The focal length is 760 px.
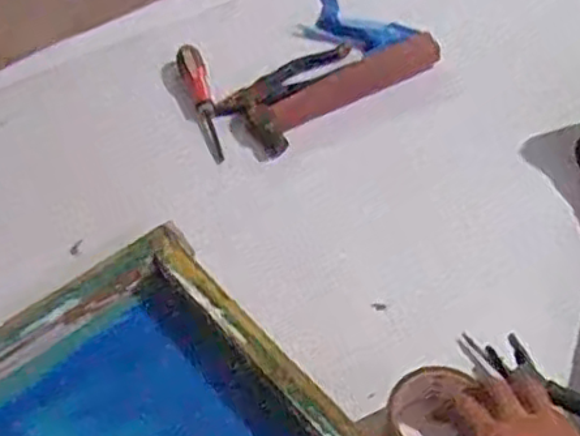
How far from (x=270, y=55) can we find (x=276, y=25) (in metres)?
0.039

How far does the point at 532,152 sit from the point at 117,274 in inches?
18.47

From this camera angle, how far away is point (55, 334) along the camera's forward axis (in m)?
0.703

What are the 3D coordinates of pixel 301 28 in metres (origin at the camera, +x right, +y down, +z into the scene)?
(0.015, -0.240, 0.967)

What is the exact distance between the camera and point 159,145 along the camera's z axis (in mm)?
929

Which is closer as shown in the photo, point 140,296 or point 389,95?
point 140,296

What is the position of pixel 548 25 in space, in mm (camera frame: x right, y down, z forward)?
(339, -253, 1013)

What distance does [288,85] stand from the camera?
92.6cm

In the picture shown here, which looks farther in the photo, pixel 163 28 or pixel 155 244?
pixel 163 28

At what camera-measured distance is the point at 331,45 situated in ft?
3.142

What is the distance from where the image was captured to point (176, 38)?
0.983 metres

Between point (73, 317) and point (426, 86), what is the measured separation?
50.2 cm

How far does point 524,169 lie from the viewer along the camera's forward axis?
2.806ft

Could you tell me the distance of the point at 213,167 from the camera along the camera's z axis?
860 millimetres

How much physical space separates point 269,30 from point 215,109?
0.163 meters

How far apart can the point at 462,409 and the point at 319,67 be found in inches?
20.51

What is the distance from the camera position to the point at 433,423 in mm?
623

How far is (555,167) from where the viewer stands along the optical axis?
2.685 ft

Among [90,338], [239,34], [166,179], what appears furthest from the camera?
[239,34]

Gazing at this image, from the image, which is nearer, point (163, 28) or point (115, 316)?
point (115, 316)

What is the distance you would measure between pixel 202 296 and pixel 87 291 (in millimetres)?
116

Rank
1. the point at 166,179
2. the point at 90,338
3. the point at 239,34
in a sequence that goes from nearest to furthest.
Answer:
the point at 90,338 < the point at 166,179 < the point at 239,34

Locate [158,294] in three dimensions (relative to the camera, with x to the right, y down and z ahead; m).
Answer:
(-0.125, 0.072, 0.716)
